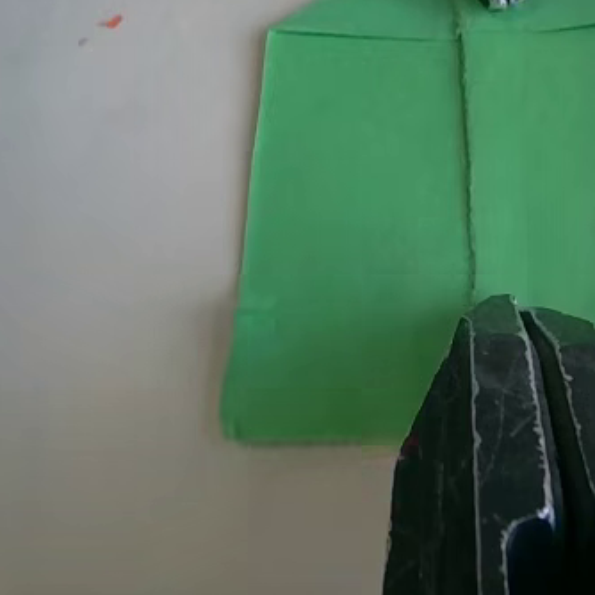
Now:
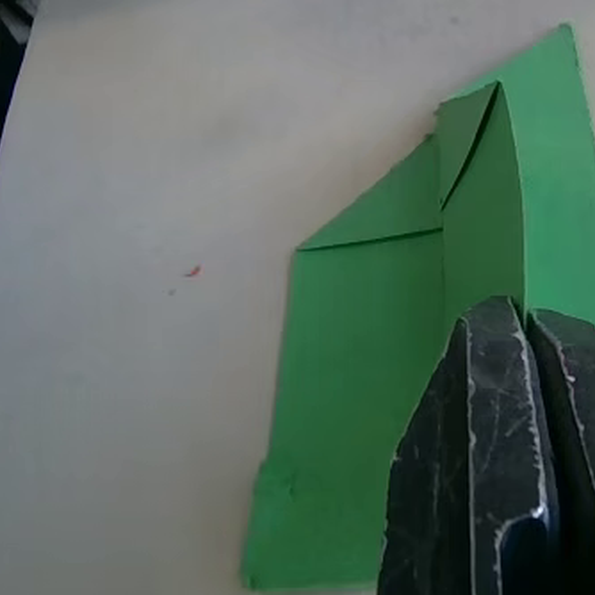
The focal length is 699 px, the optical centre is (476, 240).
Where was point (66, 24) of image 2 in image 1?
out of view
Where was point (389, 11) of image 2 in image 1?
out of view
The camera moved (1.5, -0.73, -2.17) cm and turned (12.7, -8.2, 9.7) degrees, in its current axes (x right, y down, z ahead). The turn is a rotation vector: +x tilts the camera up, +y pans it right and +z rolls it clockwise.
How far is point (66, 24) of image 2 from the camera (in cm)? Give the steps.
Match in image 1: out of view, so can't triangulate
Estimated depth: about 23.1 cm
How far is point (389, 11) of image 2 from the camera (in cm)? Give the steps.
Match in image 1: out of view, so can't triangulate
Estimated depth: about 20.5 cm
